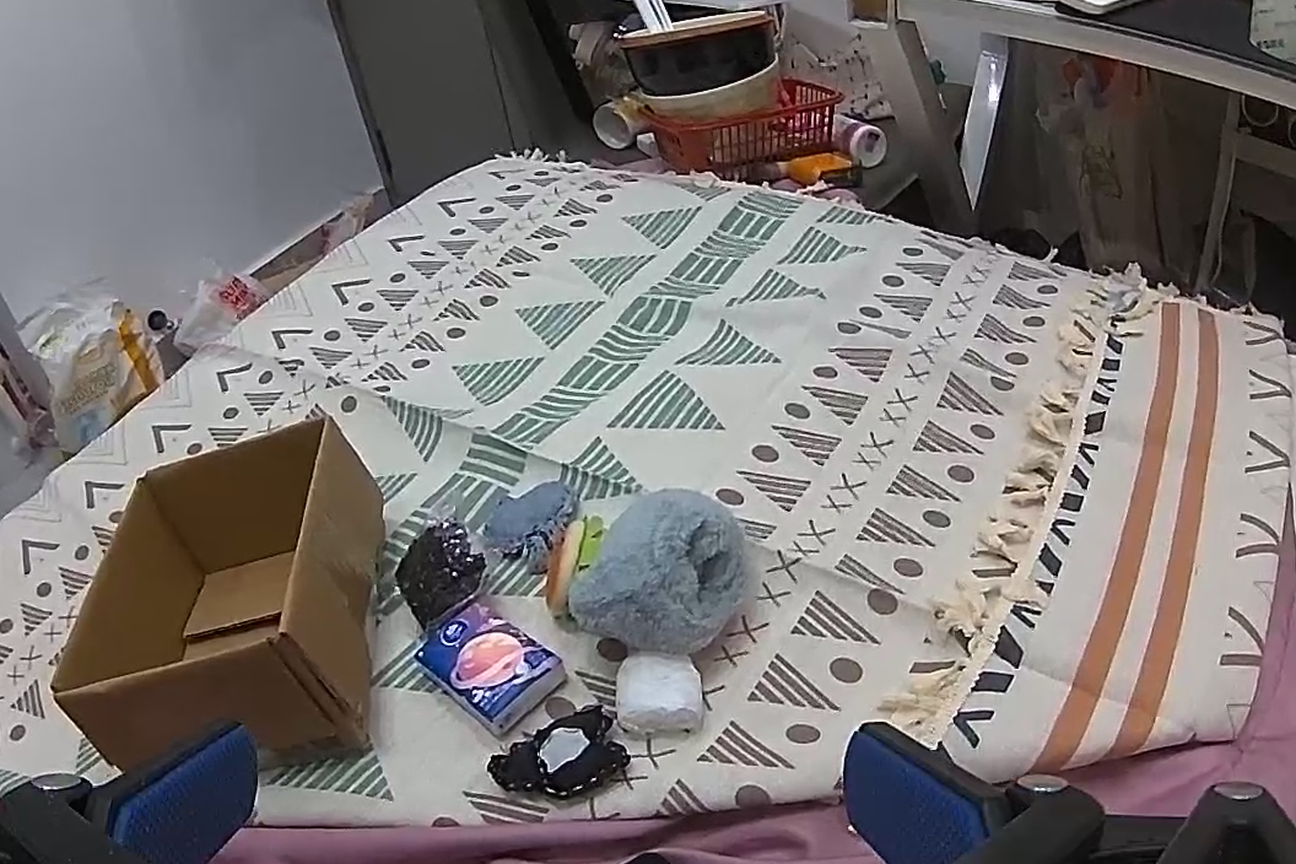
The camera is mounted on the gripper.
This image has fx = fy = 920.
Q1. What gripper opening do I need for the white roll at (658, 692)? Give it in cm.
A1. 4.3 cm wide.

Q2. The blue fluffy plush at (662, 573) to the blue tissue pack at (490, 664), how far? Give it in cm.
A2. Around 10.9 cm.

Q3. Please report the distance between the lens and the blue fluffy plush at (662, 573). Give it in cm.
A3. It's about 44.2 cm away.

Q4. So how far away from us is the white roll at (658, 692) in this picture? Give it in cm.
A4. Approximately 44.9 cm.

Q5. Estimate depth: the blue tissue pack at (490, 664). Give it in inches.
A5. 19.1 in, roughly.

